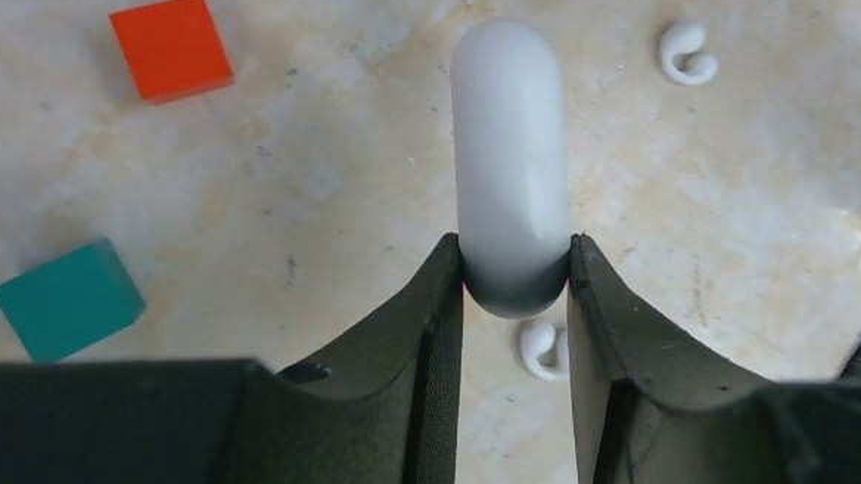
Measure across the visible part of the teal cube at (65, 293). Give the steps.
Real span ≈ 2.4 cm
Edge pixels: (50, 263), (90, 343)
Span in the image = √((90 − 50)² + (343 − 263)²) = 89 px
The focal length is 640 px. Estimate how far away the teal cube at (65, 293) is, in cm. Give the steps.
Distance = focal length × real span ÷ span in the image = 640 × 2.4 ÷ 89 = 17.3 cm
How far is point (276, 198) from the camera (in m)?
0.21
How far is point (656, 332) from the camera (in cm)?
9.0
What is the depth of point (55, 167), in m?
0.19
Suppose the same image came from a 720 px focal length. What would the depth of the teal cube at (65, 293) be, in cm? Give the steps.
Distance = focal length × real span ÷ span in the image = 720 × 2.4 ÷ 89 = 19.4 cm
